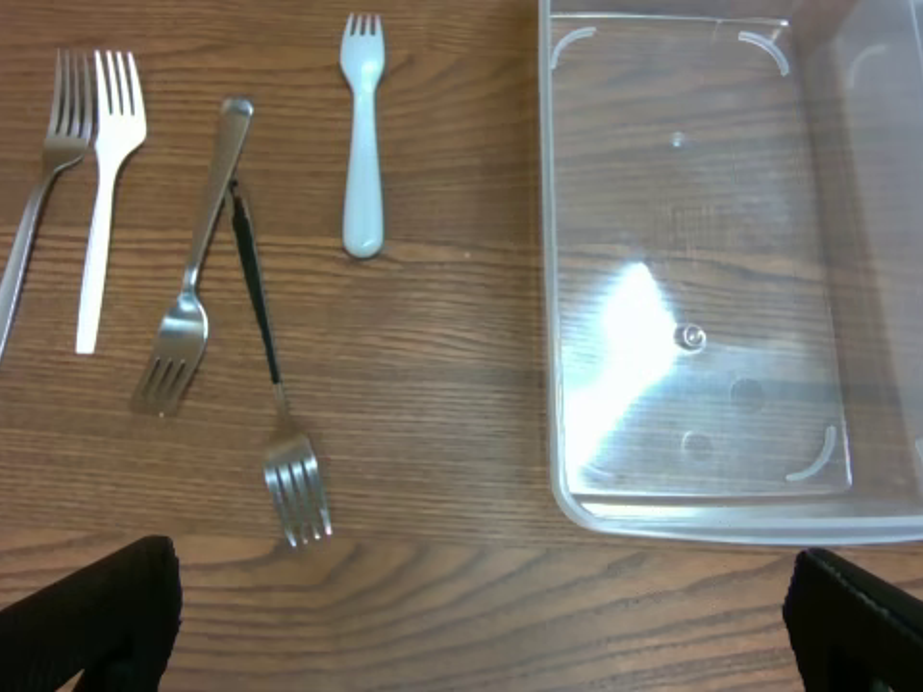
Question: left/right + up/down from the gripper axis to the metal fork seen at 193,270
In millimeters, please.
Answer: left by 157 mm; down by 37 mm

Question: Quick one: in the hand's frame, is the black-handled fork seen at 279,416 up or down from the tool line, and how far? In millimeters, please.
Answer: down by 100 mm

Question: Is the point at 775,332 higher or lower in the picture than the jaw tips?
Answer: higher

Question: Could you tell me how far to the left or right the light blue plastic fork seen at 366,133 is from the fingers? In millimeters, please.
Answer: left by 69 mm

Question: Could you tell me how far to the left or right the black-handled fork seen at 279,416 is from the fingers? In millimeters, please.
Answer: left by 106 mm

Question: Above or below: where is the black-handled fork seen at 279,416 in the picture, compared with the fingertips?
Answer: above

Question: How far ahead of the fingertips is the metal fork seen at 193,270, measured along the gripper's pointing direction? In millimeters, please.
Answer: 247 mm

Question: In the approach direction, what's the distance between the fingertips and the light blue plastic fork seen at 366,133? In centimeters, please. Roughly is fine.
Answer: 30 cm

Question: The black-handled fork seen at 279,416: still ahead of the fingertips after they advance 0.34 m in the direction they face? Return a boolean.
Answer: false

